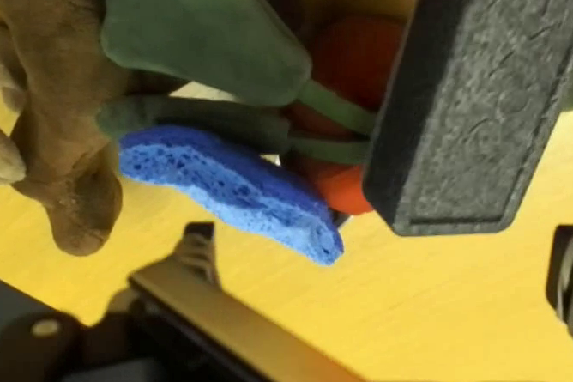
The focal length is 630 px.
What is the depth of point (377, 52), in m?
0.25
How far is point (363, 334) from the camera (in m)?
0.46
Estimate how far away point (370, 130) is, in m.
0.23
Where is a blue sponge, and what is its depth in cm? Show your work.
Position in the image: (173, 156)
Edges: (220, 219), (252, 151)
Apparent size = sqrt((252 - 220)^2 + (219 - 151)^2) = 75 px
Actual size ≈ 2.8 cm
Depth = focal length * actual size / apparent size = 630 * 2.8 / 75 = 23.5 cm
